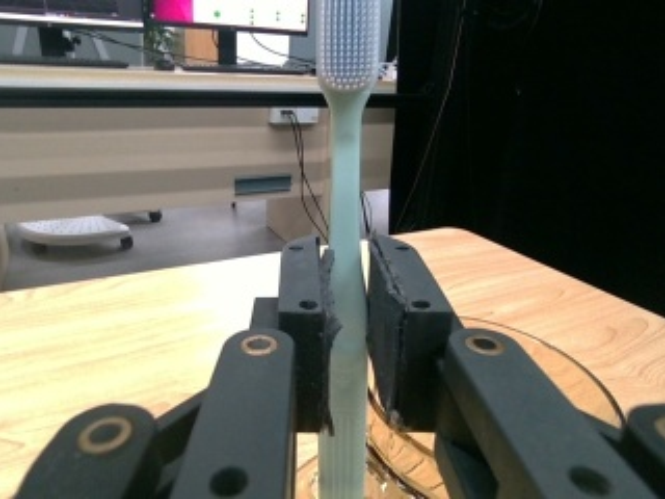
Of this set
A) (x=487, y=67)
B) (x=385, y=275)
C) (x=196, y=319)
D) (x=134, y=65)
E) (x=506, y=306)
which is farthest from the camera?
(x=134, y=65)

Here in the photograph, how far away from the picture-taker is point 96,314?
0.336 metres

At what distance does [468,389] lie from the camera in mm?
66

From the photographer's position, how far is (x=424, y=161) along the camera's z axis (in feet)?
4.631

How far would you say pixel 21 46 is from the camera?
1.461 metres

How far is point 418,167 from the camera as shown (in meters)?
1.461

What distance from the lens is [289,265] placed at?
0.307 ft

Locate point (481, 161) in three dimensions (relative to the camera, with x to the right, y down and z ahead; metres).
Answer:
(0.465, -0.279, 1.458)

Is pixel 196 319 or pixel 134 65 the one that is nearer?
pixel 196 319

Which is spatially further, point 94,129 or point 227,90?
point 94,129

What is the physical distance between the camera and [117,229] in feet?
5.717

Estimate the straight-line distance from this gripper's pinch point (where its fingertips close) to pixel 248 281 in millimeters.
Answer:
305

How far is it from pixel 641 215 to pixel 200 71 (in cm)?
128.6

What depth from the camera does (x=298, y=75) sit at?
1537 millimetres

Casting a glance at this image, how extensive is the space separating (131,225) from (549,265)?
1696 mm

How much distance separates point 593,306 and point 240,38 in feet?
5.303

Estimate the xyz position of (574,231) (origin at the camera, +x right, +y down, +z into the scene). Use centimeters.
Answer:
(64.4, -4.7, 125.1)

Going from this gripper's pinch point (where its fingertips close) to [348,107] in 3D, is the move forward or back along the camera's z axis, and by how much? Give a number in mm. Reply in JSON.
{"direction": "back", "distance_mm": 19}

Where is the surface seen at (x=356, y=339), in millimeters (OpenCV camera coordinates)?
(5, 20, 99)

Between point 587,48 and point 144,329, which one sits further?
point 587,48

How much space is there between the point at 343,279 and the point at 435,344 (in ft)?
0.085

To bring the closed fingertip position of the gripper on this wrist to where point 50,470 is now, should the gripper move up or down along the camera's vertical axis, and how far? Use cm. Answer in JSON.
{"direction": "down", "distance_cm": 1.7}

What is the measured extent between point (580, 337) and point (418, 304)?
339 millimetres

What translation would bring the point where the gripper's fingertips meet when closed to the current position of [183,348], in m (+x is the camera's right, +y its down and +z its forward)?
(-0.105, 0.061, 0.194)

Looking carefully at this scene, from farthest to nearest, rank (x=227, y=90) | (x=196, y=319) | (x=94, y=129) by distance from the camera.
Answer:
(x=94, y=129), (x=227, y=90), (x=196, y=319)

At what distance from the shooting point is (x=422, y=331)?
0.078 metres

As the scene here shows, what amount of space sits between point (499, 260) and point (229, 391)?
0.475 m
